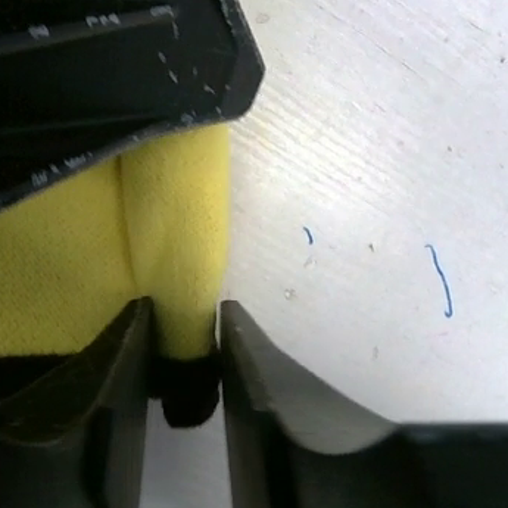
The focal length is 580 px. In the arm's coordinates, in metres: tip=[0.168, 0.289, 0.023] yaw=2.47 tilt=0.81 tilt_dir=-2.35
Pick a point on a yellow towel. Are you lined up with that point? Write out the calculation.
Yellow towel: pixel (28, 280)
Where the gripper would land if lowered straight down: (184, 314)
Gap right in the image ≈ -0.038 m
Gap up in the image ≈ 0.009 m
Image right, in the arm's axes = (cos(yaw), sin(yaw)) = (cos(2.47), sin(2.47)) = (-0.783, 0.622)
Image up, in the arm's axes = (-sin(yaw), cos(yaw)) = (-0.622, -0.783)
Move = gap right * image right + gap up * image up = -0.038 * (-0.783, 0.622) + 0.009 * (-0.622, -0.783) = (0.024, -0.031) m
Target = tip + move = (0.168, 0.289) + (0.024, -0.031) = (0.192, 0.258) m
Distance to move = sqrt(0.024^2 + (-0.031)^2) = 0.039 m
Lined up (within 0.02 m)? 0.039 >= 0.02, so no
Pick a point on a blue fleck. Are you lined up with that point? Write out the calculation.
Blue fleck: pixel (429, 246)
Where the gripper would land if lowered straight down: (184, 314)
Gap right in the image ≈ 0.076 m
Gap up in the image ≈ 0.016 m
Image right, in the arm's axes = (cos(yaw), sin(yaw)) = (cos(2.47), sin(2.47)) = (-0.783, 0.622)
Image up, in the arm's axes = (-sin(yaw), cos(yaw)) = (-0.622, -0.783)
Move = gap right * image right + gap up * image up = 0.076 * (-0.783, 0.622) + 0.016 * (-0.622, -0.783) = (-0.069, 0.035) m
Target = tip + move = (0.168, 0.289) + (-0.069, 0.035) = (0.099, 0.324) m
Distance to move = sqrt((-0.069)^2 + 0.035^2) = 0.077 m
Lined up (within 0.02 m)? 0.077 >= 0.02, so no
